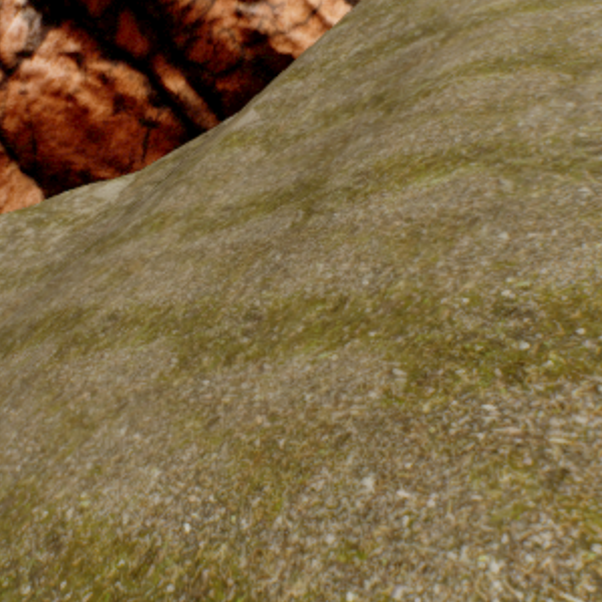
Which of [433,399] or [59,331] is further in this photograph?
[59,331]

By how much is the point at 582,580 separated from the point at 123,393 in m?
5.10

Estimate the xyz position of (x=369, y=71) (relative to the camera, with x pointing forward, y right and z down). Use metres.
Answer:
(14.20, 1.51, -5.21)

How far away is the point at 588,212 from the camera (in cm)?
636

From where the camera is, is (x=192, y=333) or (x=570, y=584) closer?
(x=570, y=584)

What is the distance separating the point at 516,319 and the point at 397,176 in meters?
3.78

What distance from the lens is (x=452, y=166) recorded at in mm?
8343

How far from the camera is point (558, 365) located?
4.89 meters

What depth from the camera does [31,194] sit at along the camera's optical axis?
74.5ft

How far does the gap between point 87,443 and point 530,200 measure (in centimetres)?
524

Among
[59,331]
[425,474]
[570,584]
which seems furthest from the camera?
[59,331]

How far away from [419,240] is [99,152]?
59.3 ft

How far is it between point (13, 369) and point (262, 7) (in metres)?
15.9

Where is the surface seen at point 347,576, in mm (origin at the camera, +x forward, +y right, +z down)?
(4134, 221, 1535)

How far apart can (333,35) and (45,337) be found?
12.2 m

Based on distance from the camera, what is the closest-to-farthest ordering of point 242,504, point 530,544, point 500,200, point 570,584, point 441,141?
point 570,584 → point 530,544 → point 242,504 → point 500,200 → point 441,141

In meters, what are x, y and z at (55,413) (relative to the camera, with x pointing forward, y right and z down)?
(7.79, -3.00, 1.33)

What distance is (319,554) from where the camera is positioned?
4.35 meters

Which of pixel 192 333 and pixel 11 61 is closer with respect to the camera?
pixel 192 333

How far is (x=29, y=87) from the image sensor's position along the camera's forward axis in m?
21.7

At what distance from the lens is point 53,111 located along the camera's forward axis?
71.6ft

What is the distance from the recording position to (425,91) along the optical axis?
11.1 metres

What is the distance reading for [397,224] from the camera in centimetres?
775
